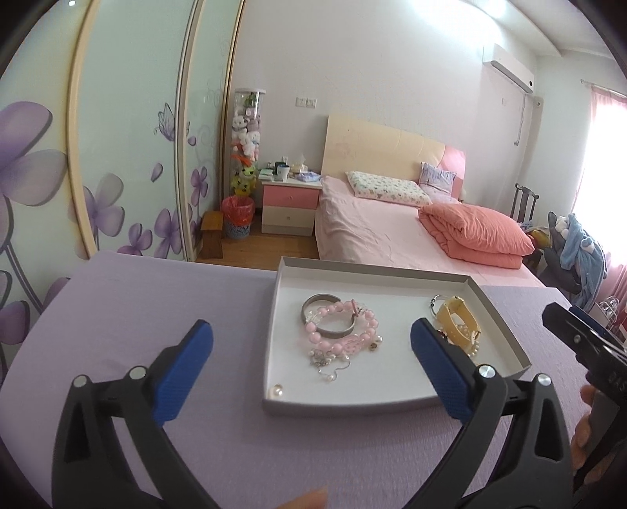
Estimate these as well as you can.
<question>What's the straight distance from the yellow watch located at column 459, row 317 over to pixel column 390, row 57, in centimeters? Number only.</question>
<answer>228.3</answer>
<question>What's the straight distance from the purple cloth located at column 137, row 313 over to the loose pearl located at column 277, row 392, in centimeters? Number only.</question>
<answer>19.6</answer>
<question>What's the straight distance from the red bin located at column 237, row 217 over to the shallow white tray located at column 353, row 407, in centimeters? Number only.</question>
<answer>173.3</answer>
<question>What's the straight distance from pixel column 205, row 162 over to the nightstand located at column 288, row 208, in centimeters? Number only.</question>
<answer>74.6</answer>
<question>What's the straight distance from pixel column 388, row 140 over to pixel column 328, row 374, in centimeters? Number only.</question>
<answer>214.2</answer>
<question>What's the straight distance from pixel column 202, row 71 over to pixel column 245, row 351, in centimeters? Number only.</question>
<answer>161.6</answer>
